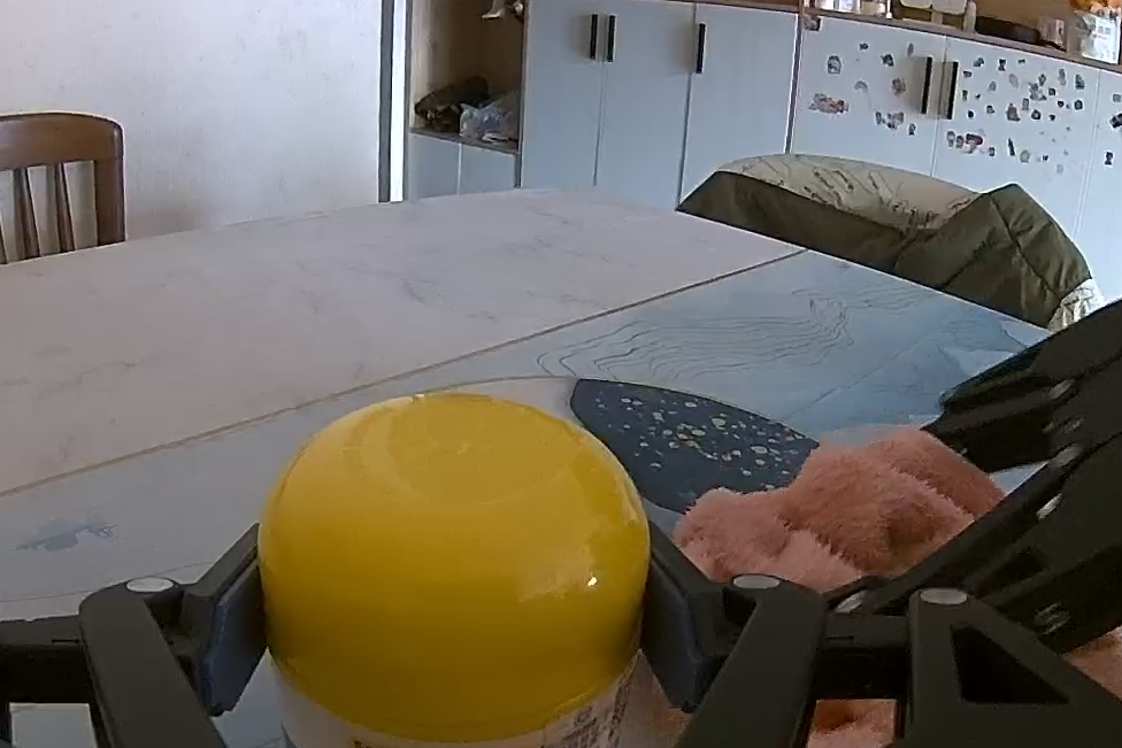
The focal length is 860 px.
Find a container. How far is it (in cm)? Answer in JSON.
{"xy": [451, 554], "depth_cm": 10.1}
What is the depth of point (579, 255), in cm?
61.3
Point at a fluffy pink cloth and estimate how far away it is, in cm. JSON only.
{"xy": [873, 507], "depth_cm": 21.1}
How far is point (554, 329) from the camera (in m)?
0.480
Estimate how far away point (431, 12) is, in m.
3.170
